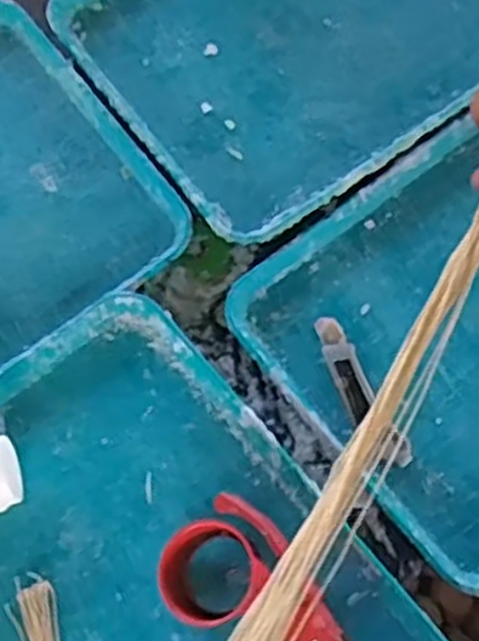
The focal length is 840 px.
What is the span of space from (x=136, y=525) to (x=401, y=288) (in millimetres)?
308

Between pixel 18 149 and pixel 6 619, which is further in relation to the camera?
pixel 18 149

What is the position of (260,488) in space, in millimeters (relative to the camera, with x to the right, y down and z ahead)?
(17, 139, 689)

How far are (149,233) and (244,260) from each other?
3.49 inches

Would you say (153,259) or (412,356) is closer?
(412,356)

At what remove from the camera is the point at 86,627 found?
25.87 inches

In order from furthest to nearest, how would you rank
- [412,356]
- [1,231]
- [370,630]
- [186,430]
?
[1,231], [186,430], [370,630], [412,356]

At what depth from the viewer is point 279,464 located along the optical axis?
0.690 m

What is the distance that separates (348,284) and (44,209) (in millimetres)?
285

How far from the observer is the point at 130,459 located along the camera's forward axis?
703 millimetres

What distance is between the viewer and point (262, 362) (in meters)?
0.723

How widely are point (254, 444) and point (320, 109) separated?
0.338 metres

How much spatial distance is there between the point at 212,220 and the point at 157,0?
0.854ft

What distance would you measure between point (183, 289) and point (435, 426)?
25.6 cm

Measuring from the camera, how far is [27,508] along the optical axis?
2.273 ft

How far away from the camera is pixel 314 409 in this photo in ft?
2.338

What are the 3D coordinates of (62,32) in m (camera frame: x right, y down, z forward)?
(-0.170, -0.280, 0.857)

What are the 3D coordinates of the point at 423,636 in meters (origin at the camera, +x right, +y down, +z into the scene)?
(0.142, 0.245, 0.627)

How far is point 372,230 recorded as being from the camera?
774mm

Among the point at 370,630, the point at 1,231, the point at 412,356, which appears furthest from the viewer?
the point at 1,231

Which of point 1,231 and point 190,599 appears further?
point 1,231

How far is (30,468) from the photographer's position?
0.707 m

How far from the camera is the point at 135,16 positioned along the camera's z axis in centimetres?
87.3
